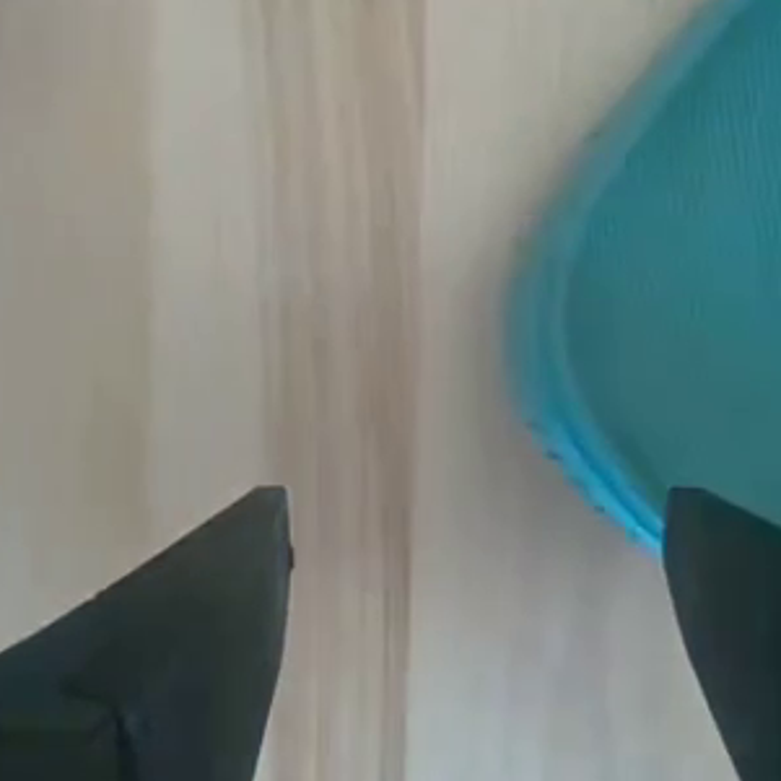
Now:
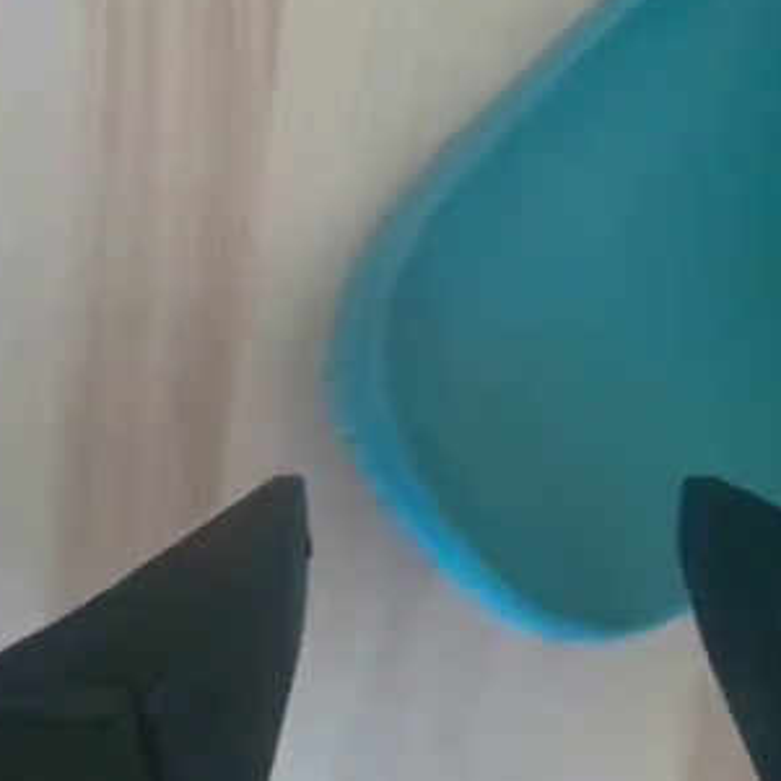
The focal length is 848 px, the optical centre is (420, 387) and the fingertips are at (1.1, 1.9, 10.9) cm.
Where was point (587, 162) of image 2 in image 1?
[738, 130]
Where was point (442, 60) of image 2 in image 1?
[580, 53]
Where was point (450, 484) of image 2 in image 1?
[632, 459]
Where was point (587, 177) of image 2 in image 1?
[740, 145]
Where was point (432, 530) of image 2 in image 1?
[628, 506]
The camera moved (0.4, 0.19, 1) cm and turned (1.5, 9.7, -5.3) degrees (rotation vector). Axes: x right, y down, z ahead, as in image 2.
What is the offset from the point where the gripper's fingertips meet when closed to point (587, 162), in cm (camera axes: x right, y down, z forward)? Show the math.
In image 1: (738, 130)
Lens distortion: small
With the camera's turn undone = (738, 130) rotated by (-1.5, -9.7, 5.3) degrees = (601, 188)
Disparity in y = 188 - 162 = 26 px
Pixels from centre = 188 - 387 = -199 px
Depth = (focal length * move down - pixels from centre * move ahead) / disparity = (848 * 0.19 - (-199) * 1) / 26 = (161.12 - (-199)) / 26 = 360.12 / 26 = 13.9 cm
Right of the camera = (x - centre x) * depth / focal length = (587 - 420) * 13.9 / 848 = 2.7 cm
Down from the camera = (y - centre y) * depth / focal length = (162 - 387) * 13.9 / 848 = -3.7 cm
From the fingertips = (right, down, depth) - fingertips = (2.7, -3.7, 13.9) - (1.1, 1.9, 10.9) = (1.6, -5.6, 3.0) cm
Is that point where the fingertips would close? no
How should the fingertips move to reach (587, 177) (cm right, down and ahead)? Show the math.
In image 1: (740, 145)
Lens distortion: small
With the camera's turn undone = (740, 145) rotated by (-1.5, -9.7, 5.3) degrees = (602, 202)
Disparity in y = 202 - 177 = 25 px
Pixels from centre = 202 - 387 = -185 px
Depth = (focal length * move down - pixels from centre * move ahead) / disparity = (848 * 0.19 - (-185) * 1) / 25 = (161.12 - (-185)) / 25 = 346.12 / 25 = 13.8 cm
Right of the camera = (x - centre x) * depth / focal length = (587 - 420) * 13.8 / 848 = 2.7 cm
Down from the camera = (y - centre y) * depth / focal length = (177 - 387) * 13.8 / 848 = -3.4 cm
From the fingertips = (right, down, depth) - fingertips = (2.7, -3.4, 13.8) - (1.1, 1.9, 10.9) = (1.6, -5.3, 2.9) cm
Is that point where the fingertips would close? no
